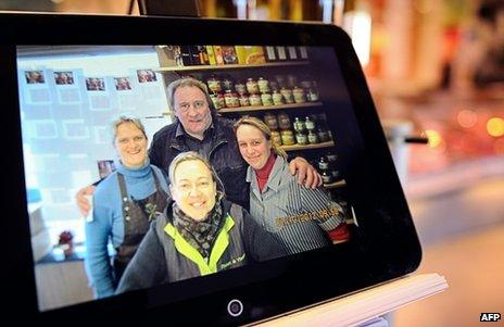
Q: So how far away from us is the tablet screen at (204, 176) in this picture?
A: Depth: 44.8 centimetres.
